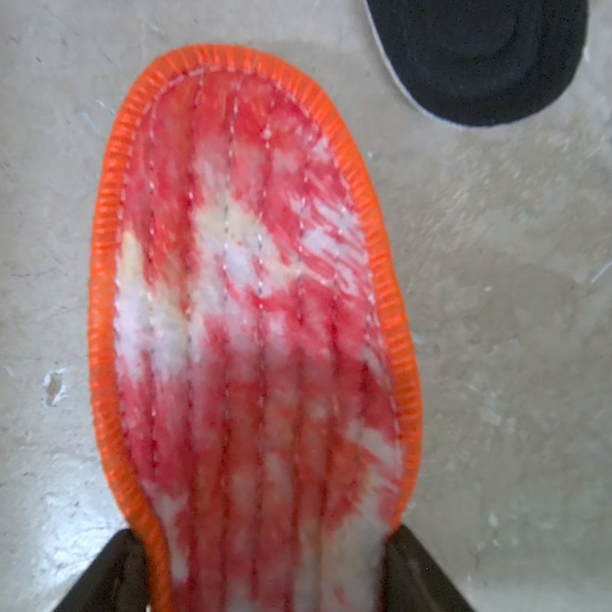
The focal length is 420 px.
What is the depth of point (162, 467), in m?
0.091
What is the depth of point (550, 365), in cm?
12.6
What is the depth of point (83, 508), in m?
0.121
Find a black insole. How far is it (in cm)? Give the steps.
Location: (477, 2)
Endpoints: (375, 29), (585, 29)
Size in the image = 585 − 375 = 210 px
Real size ≈ 6.0 cm
Distance = focal length × real size / size in the image = 420 × 6.0 / 210 = 12.0 cm
